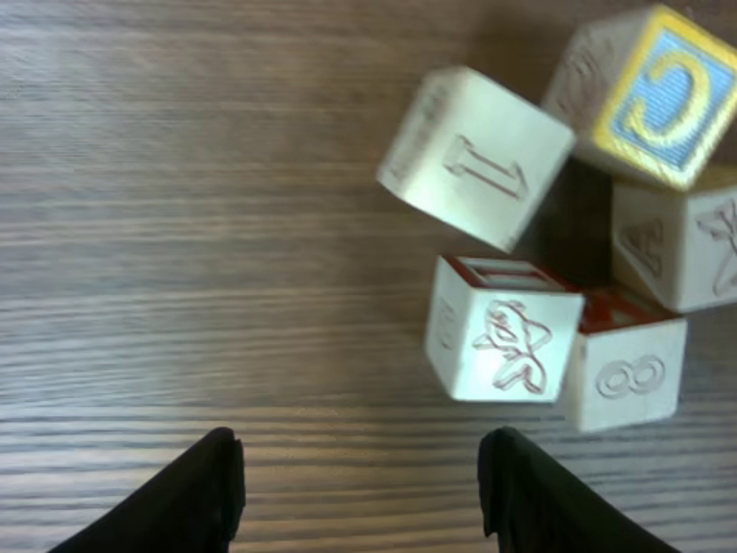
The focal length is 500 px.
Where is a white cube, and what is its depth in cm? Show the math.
Position in the image: (476, 158)
Edge pixels: (442, 219), (509, 93)
Size in pixels = √((509 − 442)² + (219 − 93)²) = 143 px
True size ≈ 2.9 cm
Depth = focal length × true size / size in pixels = 500 × 2.9 / 143 = 10.1 cm
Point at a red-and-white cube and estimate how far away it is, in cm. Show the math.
Position in the image: (625, 360)
Edge pixels: (615, 425), (637, 296)
Size in pixels = √((637 − 615)² + (425 − 296)²) = 131 px
True size ≈ 3.6 cm
Depth = focal length × true size / size in pixels = 500 × 3.6 / 131 = 13.7 cm
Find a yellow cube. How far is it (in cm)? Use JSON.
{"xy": [650, 86], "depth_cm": 10.6}
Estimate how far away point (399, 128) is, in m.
0.131
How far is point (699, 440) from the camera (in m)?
0.182
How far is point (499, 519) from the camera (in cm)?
9.1
